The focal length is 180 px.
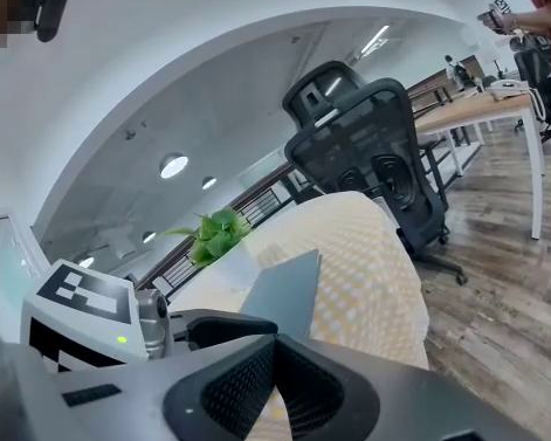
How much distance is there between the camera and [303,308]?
20.0cm

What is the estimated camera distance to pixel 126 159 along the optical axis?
2.85 meters

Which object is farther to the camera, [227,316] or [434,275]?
[434,275]

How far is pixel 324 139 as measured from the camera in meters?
0.62

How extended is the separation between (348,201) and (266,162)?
5936mm

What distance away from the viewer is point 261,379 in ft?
0.23

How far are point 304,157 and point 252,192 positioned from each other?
553 millimetres

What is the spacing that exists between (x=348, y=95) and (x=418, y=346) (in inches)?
27.40

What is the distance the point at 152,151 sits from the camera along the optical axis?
3246 millimetres

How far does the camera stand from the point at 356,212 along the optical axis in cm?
38.1

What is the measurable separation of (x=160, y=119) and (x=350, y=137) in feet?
12.07

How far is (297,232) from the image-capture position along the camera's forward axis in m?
0.51

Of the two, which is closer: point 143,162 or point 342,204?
point 342,204

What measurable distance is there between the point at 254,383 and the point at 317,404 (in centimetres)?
3.3

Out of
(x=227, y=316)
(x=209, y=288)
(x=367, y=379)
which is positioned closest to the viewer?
(x=367, y=379)

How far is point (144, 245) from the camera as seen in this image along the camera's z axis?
4.48 m

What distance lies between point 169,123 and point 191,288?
144.20 inches

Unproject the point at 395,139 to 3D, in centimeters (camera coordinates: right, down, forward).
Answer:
(41.1, -29.2, 52.8)

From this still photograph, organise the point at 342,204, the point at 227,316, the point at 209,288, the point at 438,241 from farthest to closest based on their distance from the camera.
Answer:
1. the point at 438,241
2. the point at 209,288
3. the point at 342,204
4. the point at 227,316

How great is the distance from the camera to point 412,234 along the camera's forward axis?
2.040 feet

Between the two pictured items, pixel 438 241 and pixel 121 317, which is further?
pixel 438 241

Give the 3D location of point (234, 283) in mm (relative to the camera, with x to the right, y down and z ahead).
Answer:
(-94, 142, 377)

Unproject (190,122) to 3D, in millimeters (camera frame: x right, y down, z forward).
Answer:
(-1803, -2157, 3427)
